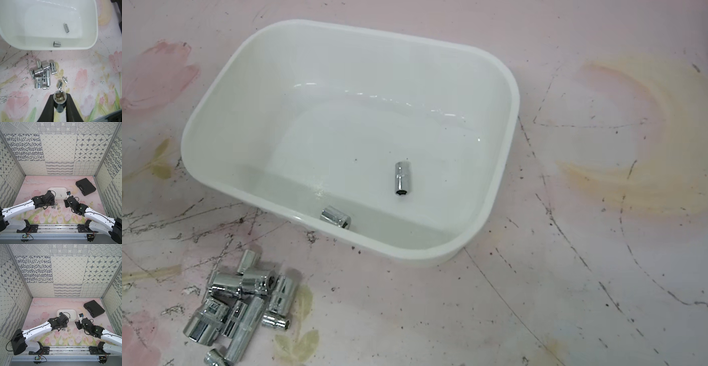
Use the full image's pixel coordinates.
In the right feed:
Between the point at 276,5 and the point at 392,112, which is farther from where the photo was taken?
the point at 276,5

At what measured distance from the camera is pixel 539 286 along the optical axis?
0.254 metres

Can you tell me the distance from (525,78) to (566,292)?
187mm

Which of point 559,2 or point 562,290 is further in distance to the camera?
point 559,2

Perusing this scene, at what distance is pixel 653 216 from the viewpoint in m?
0.273

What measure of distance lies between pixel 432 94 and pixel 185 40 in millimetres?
339

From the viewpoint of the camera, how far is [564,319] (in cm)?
24.4

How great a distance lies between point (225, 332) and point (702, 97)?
1.400ft

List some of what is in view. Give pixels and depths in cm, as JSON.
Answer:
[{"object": "white rounded-rectangular plastic storage box", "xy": [366, 59], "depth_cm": 30.7}, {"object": "pink flower-printed counter", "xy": [574, 320], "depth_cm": 24.3}]

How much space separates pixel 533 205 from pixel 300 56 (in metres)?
0.246

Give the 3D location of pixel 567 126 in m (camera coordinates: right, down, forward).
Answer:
(0.128, -0.044, 0.313)

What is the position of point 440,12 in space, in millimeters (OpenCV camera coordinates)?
(25, -177, 392)

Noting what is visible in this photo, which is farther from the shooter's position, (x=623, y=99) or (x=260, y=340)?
(x=623, y=99)

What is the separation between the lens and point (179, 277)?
26.8 cm

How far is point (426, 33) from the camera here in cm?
37.9

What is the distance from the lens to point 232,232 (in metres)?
0.285

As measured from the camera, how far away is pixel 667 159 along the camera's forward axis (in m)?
0.295

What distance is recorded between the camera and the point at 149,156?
0.329m
